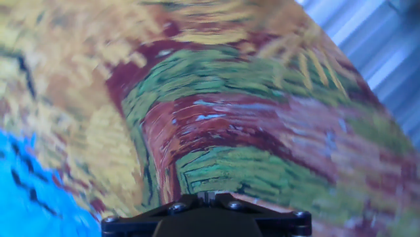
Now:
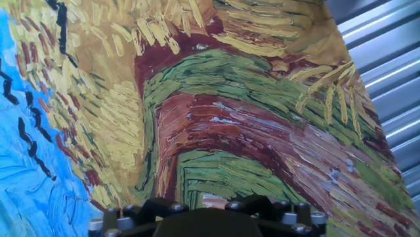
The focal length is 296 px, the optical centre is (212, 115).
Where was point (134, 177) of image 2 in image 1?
[138, 195]
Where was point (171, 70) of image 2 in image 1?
[144, 82]
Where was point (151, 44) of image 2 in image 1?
[116, 64]
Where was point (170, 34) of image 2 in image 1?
[132, 49]
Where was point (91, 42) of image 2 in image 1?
[58, 79]
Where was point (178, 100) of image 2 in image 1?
[159, 109]
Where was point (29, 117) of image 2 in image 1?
[20, 166]
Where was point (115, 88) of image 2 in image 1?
[96, 115]
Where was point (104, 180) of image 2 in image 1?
[109, 205]
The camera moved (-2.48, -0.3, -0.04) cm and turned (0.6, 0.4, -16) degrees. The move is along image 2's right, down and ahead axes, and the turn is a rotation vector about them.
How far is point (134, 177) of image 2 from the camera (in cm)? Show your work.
In image 1: (138, 195)
Lens distortion: small
Corrected for the turn = (138, 195) rotated by (-0.6, -0.4, 16) degrees = (116, 175)
Parallax in x = 116 - 134 = -18 px
Pixels from centre = 116 - 212 = -96 px
Depth = (focal length * move right - pixels from centre * move ahead) / parallax = (296 * (-2.48) - (-96) * (-0.04)) / (-18) = (-734.08 - 3.84) / (-18) = -737.92 / (-18) = 41.0 cm
